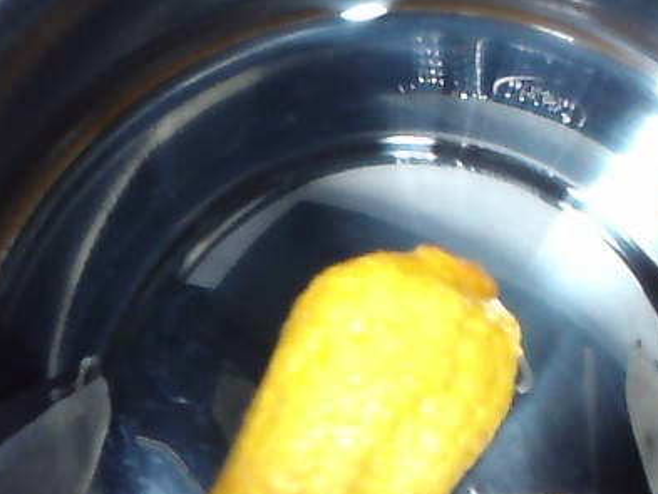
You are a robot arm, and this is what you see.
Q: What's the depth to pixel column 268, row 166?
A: Looks like 167 millimeters.
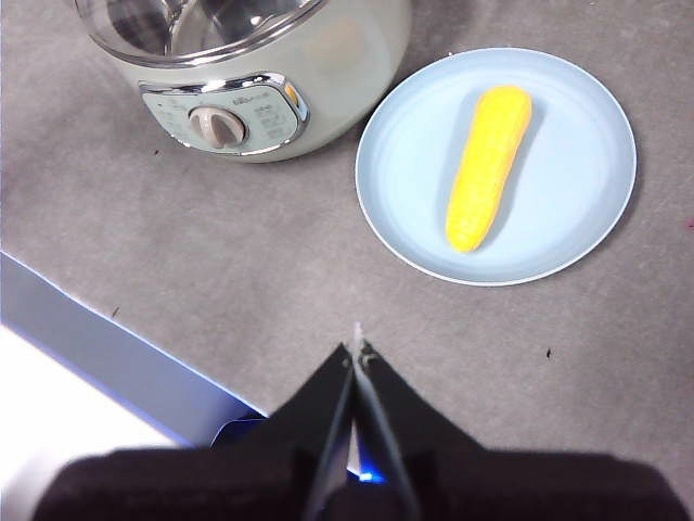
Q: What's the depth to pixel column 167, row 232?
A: Looks like 441 millimeters.
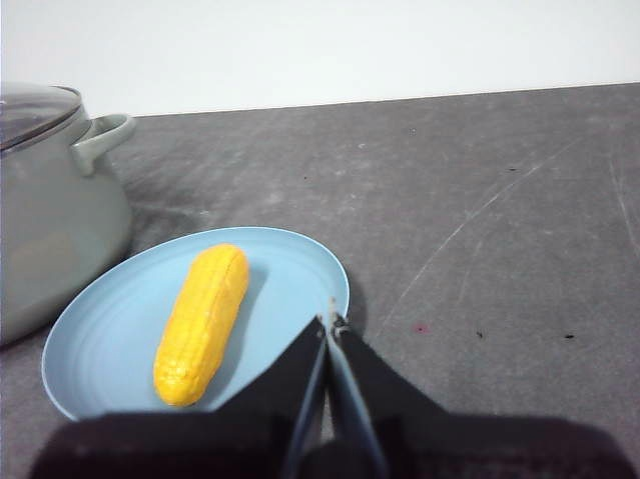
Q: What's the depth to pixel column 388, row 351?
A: Looks like 287 millimeters.
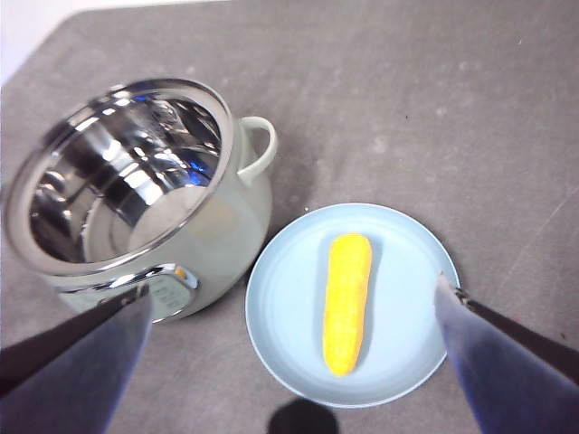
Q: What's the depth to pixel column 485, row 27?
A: Looks like 569 millimeters.
